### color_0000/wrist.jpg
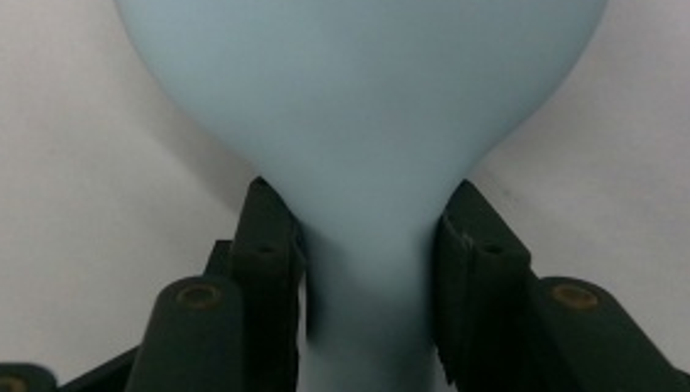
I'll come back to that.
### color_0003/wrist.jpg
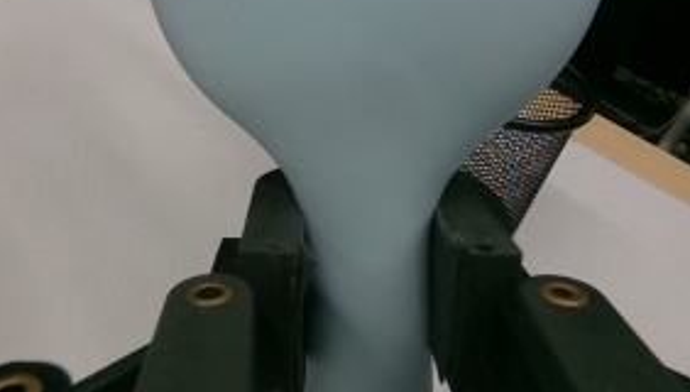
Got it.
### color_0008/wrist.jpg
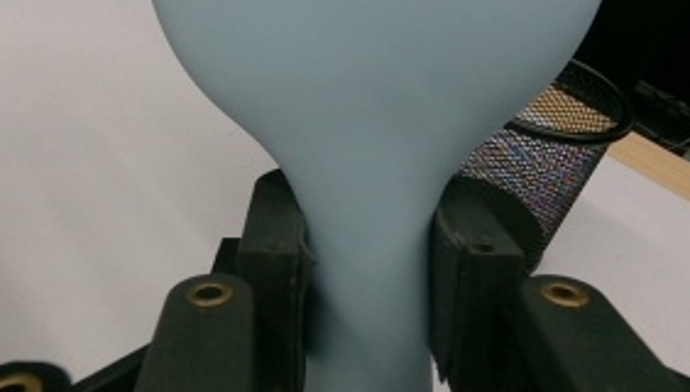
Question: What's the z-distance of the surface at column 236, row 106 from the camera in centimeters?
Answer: The surface at column 236, row 106 has a depth from the camera of 8.0 cm.

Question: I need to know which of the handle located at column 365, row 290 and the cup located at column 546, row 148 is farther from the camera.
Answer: In terms of distance to the camera, between the handle located at column 365, row 290 and the cup located at column 546, row 148 the larger belongs to the cup.

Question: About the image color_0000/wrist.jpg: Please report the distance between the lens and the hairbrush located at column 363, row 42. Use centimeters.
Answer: The hairbrush located at column 363, row 42 appears at a camera distance of 6.3 cm.

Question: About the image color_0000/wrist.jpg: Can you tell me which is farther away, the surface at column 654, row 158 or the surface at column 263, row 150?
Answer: Between the surface at column 654, row 158 and the surface at column 263, row 150, the one lying at greater depth is the surface at column 654, row 158.

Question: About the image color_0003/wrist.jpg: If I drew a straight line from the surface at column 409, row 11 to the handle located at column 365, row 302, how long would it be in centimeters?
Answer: Between the surface at column 409, row 11 and the handle located at column 365, row 302, the distance is 4.5 cm.

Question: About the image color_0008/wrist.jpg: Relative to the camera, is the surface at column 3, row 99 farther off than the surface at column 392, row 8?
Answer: Yes.

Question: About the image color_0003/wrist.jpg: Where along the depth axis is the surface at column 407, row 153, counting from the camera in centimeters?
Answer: The distance from the camera to the surface at column 407, row 153 is 8.2 cm.

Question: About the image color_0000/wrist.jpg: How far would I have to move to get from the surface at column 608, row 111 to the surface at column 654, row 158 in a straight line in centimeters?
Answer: The vector from the surface at column 608, row 111 to the surface at column 654, row 158 has a length of 1.4 cm.

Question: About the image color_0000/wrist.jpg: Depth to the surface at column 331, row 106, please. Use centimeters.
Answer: Looking through the camera, the surface at column 331, row 106 is about 6.6 cm away.

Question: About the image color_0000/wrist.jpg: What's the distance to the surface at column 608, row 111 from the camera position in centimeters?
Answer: The distance from the camera to the surface at column 608, row 111 is 10.9 cm.

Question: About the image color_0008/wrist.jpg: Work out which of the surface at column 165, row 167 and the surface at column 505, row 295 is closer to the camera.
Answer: Of the surface at column 165, row 167 and the surface at column 505, row 295, the camera is closer to the surface at column 505, row 295.

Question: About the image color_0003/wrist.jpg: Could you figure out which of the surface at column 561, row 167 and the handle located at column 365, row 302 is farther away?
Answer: Comparing the surface at column 561, row 167 with the handle located at column 365, row 302, the object at greater depth is the surface at column 561, row 167.

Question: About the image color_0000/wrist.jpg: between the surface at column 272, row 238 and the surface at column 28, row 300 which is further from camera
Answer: Seen from the camera, of the surface at column 272, row 238 and the surface at column 28, row 300 the further one is the surface at column 28, row 300.

